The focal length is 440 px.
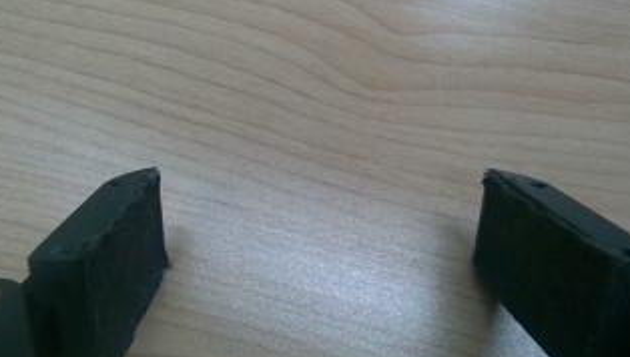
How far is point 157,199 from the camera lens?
85 mm

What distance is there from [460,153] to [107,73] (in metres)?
0.106

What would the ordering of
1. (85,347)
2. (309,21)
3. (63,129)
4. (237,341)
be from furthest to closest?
1. (309,21)
2. (63,129)
3. (237,341)
4. (85,347)

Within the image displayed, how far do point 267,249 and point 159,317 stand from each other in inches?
1.14

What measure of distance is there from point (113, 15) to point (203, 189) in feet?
0.243

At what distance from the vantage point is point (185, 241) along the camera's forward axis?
0.342ft

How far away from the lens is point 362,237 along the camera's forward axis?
0.355 ft

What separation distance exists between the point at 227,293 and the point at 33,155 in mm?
67

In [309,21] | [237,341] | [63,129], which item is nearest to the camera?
[237,341]

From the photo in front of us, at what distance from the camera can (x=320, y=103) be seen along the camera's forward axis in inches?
5.00

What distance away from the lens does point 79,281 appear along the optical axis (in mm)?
59

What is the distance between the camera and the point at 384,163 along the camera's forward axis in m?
0.119

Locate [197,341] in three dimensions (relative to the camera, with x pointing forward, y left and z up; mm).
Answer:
(94, 26, -36)

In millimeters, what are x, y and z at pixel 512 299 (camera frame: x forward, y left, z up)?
(83, -36, -22)

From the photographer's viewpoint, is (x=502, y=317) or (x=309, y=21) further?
(x=309, y=21)

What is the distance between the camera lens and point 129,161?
0.373 ft

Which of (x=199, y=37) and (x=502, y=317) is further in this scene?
(x=199, y=37)

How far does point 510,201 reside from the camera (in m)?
0.082

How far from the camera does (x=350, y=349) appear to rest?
0.096 metres

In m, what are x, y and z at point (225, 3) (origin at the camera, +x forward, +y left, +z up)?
(0.145, 0.030, 0.060)

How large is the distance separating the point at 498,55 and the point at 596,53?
3.2cm

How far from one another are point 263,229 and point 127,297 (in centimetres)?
4.1

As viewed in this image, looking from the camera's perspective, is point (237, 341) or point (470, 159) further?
point (470, 159)
